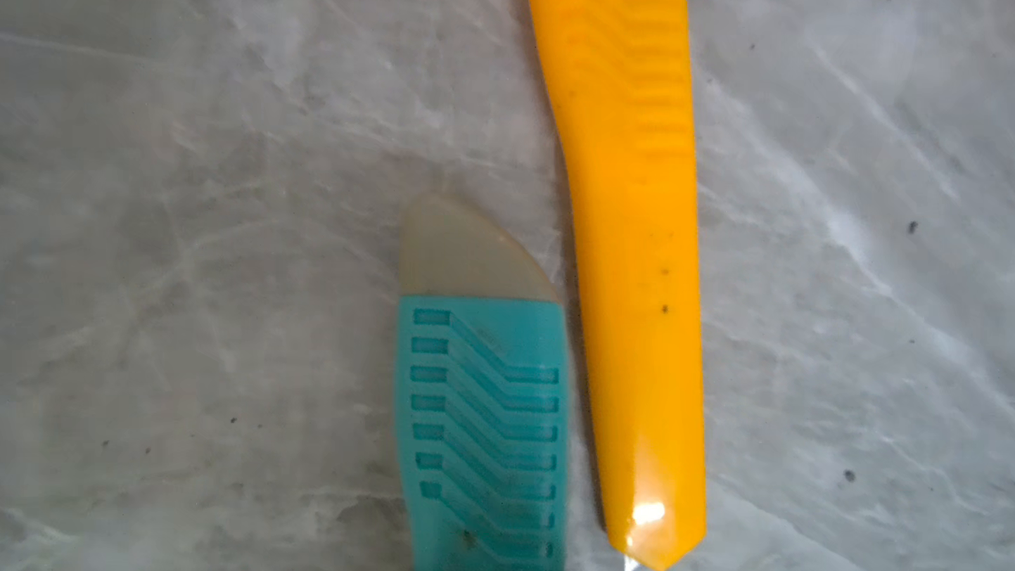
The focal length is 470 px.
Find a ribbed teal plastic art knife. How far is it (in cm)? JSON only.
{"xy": [482, 351], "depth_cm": 8.7}
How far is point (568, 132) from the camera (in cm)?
10.4
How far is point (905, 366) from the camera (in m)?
0.12
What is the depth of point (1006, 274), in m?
0.13
